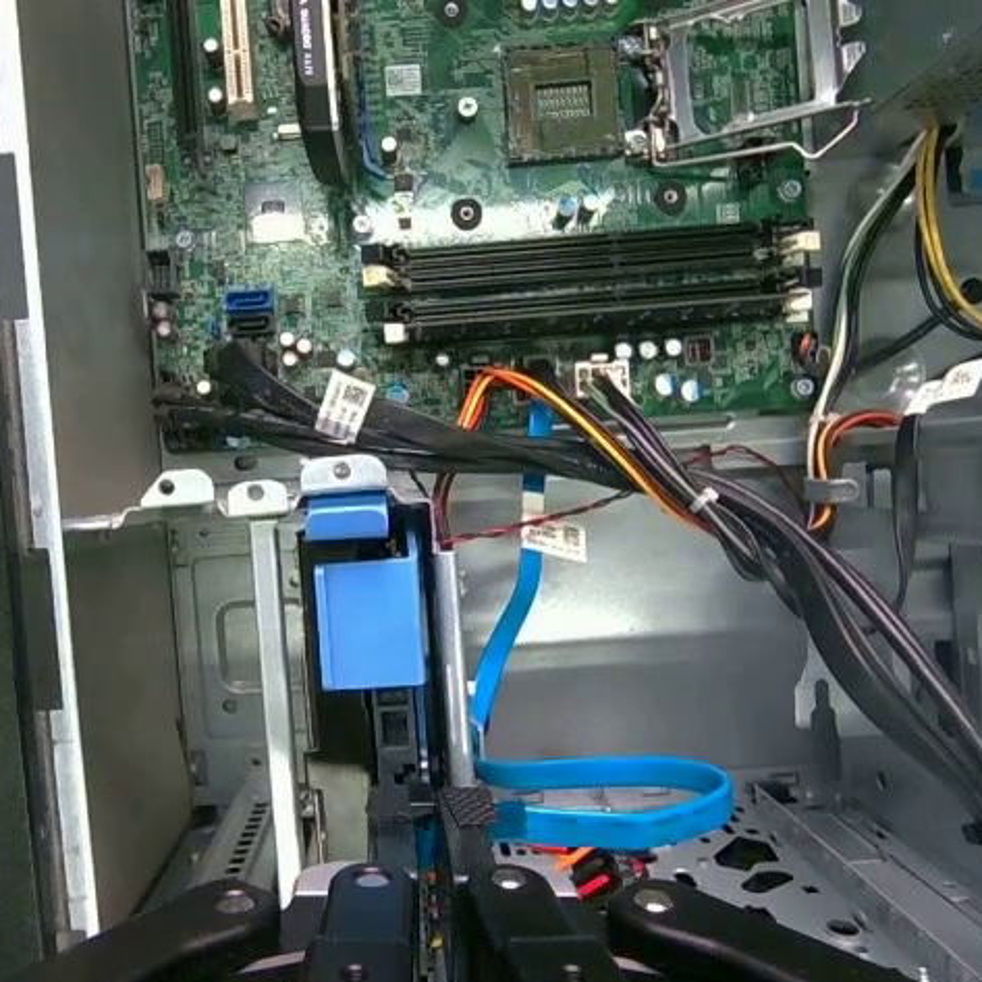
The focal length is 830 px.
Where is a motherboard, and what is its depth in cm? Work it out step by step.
Pixel: (403, 196)
Edge pixels: (144, 208), (806, 208)
Span in pixels = 806 - 144 = 662 px
Real span ≈ 24.6 cm
Depth = focal length · real span / span in pixels = 830 · 24.6 / 662 = 30.8 cm
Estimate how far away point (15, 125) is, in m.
0.159
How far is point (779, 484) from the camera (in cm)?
30.9
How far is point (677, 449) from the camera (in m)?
0.311
